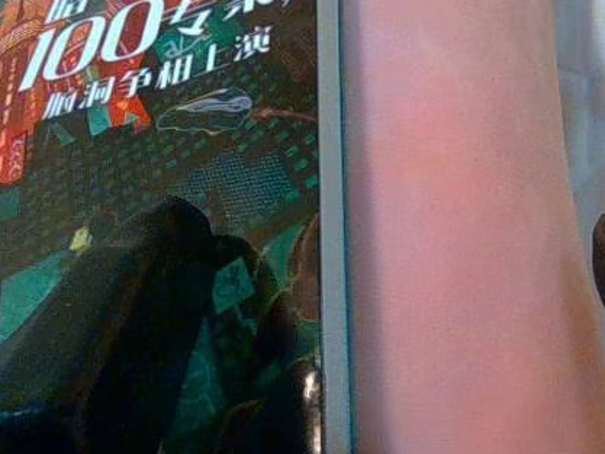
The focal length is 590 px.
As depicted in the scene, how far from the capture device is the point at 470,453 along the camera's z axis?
91 millimetres

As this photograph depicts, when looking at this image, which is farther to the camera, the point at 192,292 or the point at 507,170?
the point at 507,170

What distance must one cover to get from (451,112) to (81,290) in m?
0.082

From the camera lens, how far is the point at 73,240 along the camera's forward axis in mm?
122

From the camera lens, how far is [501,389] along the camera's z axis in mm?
98

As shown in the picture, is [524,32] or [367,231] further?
[524,32]

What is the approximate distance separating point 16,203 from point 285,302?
0.070 m

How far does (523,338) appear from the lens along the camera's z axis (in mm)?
104

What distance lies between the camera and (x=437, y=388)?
9.5 centimetres

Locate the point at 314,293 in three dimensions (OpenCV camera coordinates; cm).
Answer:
(0.2, 1.1, 9.9)

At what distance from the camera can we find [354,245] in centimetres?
10.8

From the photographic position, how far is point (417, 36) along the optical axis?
13.0 cm

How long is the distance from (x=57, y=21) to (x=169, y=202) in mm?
96

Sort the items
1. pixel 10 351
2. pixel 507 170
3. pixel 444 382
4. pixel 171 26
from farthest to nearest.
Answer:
pixel 171 26 → pixel 507 170 → pixel 444 382 → pixel 10 351

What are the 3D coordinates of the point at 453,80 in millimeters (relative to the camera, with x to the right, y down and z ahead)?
(33, -32, 126)

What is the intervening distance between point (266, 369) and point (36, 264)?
0.182 ft

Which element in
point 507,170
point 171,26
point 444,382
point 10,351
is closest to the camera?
point 10,351

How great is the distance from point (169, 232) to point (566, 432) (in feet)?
0.240

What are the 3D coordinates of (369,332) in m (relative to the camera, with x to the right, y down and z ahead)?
(0.011, 0.018, 0.100)

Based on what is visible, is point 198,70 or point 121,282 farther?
point 198,70

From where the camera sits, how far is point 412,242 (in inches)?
4.22

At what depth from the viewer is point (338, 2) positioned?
5.32 inches

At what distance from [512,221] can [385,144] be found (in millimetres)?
30
